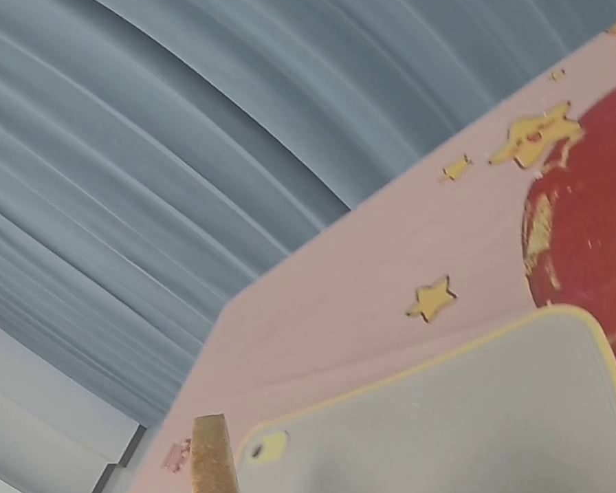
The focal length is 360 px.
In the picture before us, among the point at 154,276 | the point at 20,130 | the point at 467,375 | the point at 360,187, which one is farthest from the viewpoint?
the point at 154,276

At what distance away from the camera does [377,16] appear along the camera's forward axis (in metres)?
0.766

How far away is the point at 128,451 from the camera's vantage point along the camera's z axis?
2715mm

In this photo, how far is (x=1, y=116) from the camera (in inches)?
41.12

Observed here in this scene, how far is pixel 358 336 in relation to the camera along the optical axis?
0.902 feet

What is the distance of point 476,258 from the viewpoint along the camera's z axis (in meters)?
0.240

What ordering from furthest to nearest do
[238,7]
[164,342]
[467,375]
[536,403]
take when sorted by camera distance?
[164,342] → [238,7] → [467,375] → [536,403]

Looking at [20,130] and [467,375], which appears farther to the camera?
[20,130]

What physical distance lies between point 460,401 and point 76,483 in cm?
380.2

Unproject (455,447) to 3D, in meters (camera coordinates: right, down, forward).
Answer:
(0.072, 0.087, 0.146)

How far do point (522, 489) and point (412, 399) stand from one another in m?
0.081

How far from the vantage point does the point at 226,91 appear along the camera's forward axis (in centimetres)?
86.6

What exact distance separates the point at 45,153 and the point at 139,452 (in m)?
2.784

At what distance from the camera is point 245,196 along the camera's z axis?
108.8 centimetres

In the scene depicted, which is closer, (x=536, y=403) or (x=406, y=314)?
(x=536, y=403)

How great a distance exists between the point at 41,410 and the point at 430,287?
3.559m

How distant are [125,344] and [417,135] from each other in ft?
6.151

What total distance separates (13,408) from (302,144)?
349.9 cm

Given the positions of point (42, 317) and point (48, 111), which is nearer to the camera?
point (48, 111)

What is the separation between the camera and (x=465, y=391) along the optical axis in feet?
0.549

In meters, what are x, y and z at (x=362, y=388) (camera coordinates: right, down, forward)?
(0.038, 0.090, 0.224)

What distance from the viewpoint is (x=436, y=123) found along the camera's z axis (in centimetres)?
88.3

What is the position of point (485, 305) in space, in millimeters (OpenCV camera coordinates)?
(104, 30, 204)
